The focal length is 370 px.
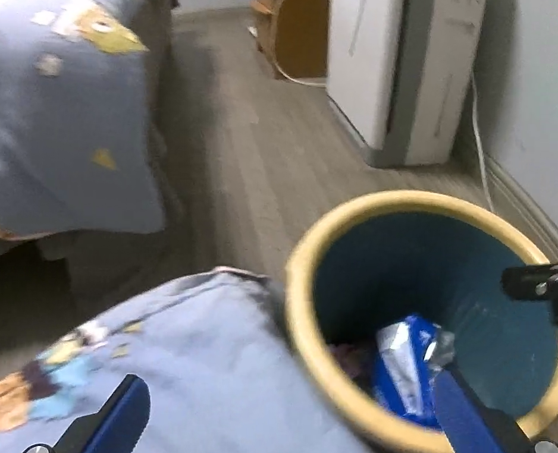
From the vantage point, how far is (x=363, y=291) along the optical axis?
400mm

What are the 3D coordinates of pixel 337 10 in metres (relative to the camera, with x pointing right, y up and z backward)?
(0.149, 0.590, -0.861)

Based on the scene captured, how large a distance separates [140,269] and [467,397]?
61.3cm

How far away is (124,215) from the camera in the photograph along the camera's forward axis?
46.4 cm

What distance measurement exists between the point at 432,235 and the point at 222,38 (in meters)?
1.971

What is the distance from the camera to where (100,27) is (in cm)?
35.4

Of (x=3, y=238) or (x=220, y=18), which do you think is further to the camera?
(x=220, y=18)

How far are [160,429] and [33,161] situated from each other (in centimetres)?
35.8

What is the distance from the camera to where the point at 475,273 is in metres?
0.365

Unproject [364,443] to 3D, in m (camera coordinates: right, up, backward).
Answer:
(0.058, -0.145, -0.210)

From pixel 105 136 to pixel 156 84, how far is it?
2.435 ft

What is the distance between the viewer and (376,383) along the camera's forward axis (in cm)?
38.2

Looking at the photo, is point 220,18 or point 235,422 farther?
point 220,18

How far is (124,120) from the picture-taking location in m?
0.393

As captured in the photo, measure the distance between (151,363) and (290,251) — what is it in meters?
0.438

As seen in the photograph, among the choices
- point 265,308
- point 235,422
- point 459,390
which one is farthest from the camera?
point 265,308

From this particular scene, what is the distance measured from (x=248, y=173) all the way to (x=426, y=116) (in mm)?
441

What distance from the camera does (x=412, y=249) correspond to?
380 mm

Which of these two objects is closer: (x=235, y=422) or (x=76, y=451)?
(x=76, y=451)

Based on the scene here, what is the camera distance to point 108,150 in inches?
15.91

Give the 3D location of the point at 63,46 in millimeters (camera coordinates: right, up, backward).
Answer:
(-252, 221, -339)

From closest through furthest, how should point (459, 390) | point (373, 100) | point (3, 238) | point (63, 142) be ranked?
point (459, 390) < point (63, 142) < point (3, 238) < point (373, 100)

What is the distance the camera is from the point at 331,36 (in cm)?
95.9
